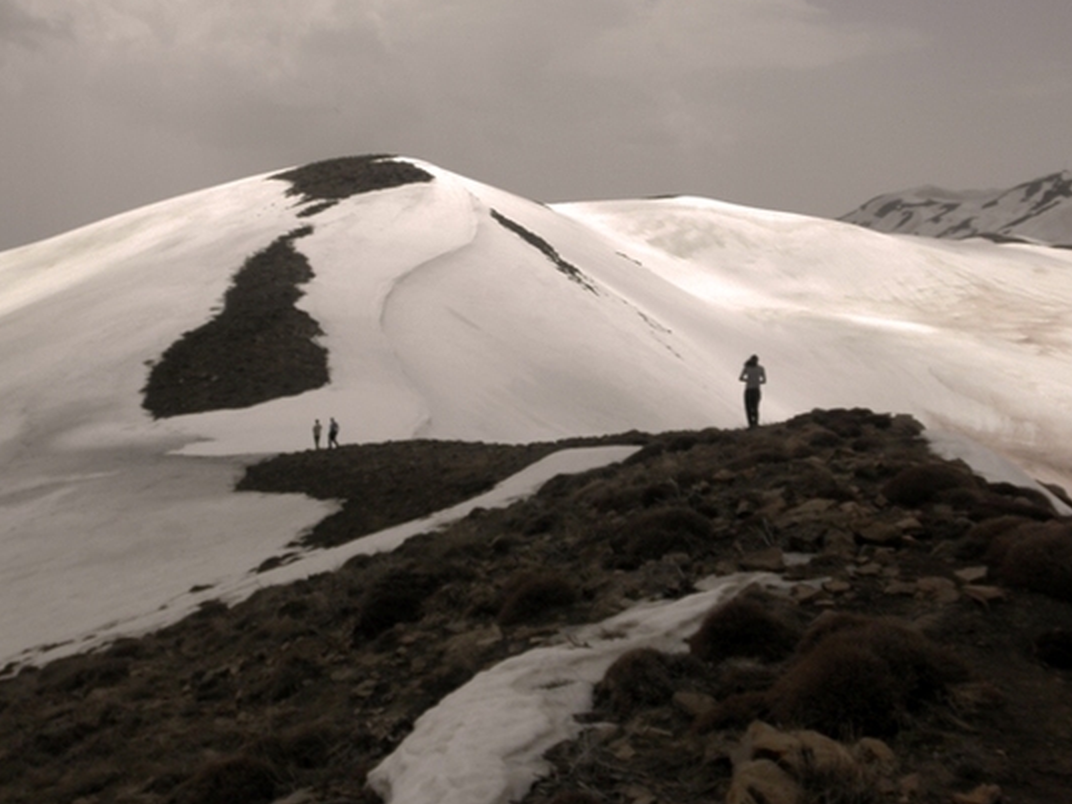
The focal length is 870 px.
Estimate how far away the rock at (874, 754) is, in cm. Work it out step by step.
Edge pixels: (852, 746), (896, 761)
True size ~ 36.2 cm
Apparent size = sqrt((896 - 852)**2 + (761 - 746)**2) = 46 px
Depth = focal length * true size / apparent size = 870 * 36.2 / 46 = 684.7 cm
